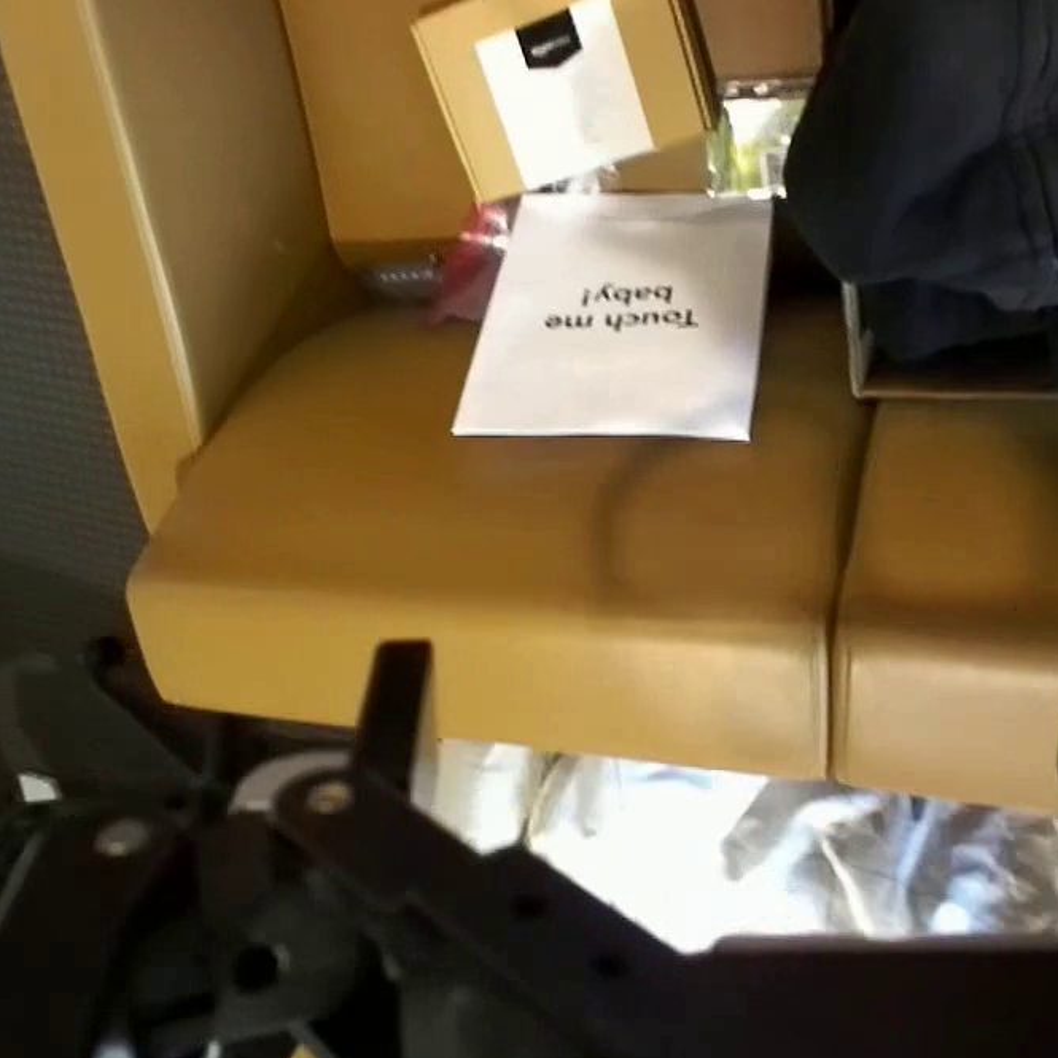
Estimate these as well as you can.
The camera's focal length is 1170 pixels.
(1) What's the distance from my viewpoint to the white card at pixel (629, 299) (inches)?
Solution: From the viewpoint of this photo, the white card at pixel (629, 299) is 38 inches away.
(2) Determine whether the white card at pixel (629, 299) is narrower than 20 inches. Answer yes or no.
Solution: Yes.
